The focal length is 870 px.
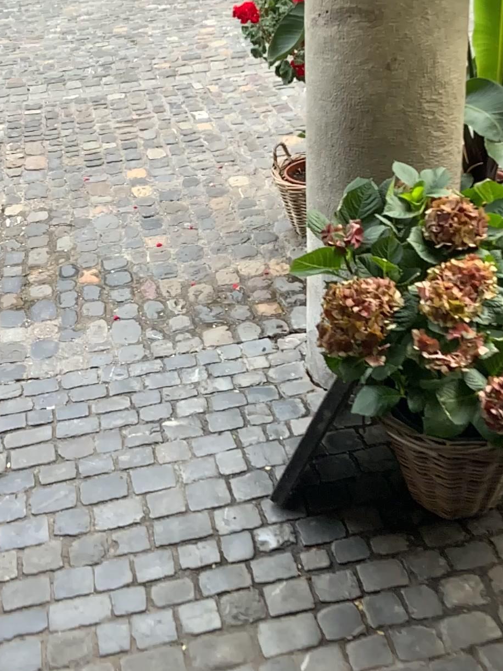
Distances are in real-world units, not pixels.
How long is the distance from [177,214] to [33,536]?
175 cm

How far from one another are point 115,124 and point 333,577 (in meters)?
3.12

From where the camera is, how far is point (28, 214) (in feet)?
11.8

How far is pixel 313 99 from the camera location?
6.73 ft

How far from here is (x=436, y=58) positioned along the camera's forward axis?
195 centimetres

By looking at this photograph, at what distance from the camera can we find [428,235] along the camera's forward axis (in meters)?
1.65

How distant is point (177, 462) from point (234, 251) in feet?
3.82

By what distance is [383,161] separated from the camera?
6.63 ft

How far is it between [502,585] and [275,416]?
77 centimetres

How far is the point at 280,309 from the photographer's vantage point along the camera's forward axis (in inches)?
113

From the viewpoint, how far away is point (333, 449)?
2.21m

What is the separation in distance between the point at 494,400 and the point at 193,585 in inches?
30.3

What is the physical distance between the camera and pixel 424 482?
6.42 ft

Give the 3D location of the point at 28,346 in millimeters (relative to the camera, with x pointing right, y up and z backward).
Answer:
(-701, -34, -2765)

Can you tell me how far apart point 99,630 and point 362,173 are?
1152 mm

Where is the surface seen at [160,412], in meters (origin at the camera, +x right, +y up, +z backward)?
(-0.25, -0.21, -2.43)

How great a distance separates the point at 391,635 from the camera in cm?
176

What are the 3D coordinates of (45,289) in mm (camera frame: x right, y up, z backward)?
(-723, 163, -3067)
